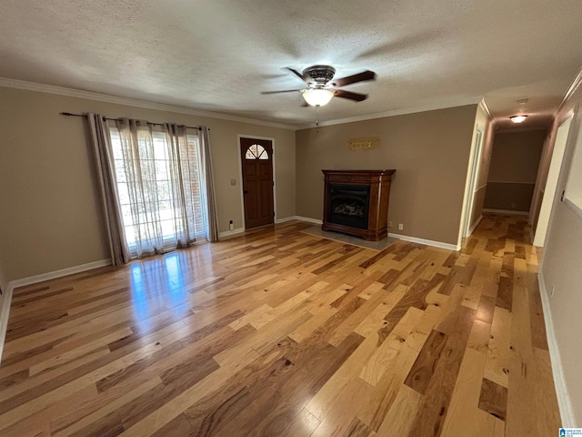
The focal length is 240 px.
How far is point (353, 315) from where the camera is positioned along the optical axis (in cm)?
234

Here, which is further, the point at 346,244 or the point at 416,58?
the point at 346,244

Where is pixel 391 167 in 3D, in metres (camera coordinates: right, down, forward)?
(1.96, -0.98, 4.60)

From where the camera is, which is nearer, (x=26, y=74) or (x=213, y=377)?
(x=213, y=377)

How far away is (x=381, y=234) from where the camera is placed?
462cm

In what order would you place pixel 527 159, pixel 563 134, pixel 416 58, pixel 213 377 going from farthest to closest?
pixel 527 159 > pixel 563 134 > pixel 416 58 > pixel 213 377

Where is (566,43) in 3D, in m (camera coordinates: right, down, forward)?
(2.21, -1.40, 1.89)

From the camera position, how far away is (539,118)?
501cm

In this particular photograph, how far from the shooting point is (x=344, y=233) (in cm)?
497

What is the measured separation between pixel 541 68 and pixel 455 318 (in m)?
2.65

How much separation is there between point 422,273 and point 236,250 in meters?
2.90

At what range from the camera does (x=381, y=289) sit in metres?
2.81

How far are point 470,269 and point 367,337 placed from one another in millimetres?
2266

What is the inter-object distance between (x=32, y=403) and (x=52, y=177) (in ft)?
8.87

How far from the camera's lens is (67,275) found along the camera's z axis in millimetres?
3232

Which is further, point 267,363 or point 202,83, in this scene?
point 202,83

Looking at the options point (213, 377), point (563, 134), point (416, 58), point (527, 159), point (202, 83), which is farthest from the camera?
point (527, 159)

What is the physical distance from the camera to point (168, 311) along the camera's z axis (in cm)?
243

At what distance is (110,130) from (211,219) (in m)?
2.07

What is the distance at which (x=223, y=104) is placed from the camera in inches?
150

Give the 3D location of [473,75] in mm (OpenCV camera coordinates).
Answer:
(1994, -1566, 2580)

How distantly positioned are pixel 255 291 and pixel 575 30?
3.50 metres

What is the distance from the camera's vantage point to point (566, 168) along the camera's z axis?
2.72 meters
